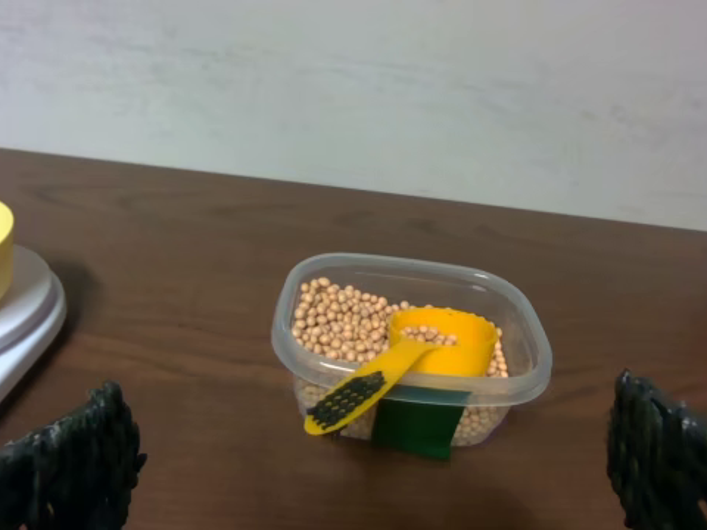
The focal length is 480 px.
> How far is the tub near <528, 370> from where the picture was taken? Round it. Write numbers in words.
Twenty-seven centimetres
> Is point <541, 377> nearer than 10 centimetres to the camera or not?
No
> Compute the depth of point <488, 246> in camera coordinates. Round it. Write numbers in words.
Fifty-three centimetres
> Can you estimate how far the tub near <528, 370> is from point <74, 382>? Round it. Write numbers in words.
Twenty-eight centimetres
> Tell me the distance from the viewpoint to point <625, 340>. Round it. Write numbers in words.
Forty-one centimetres
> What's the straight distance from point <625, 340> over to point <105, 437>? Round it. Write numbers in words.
Forty-three centimetres
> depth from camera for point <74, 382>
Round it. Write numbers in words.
Thirty-one centimetres
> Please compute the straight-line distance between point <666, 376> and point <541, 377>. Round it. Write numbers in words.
Twenty centimetres
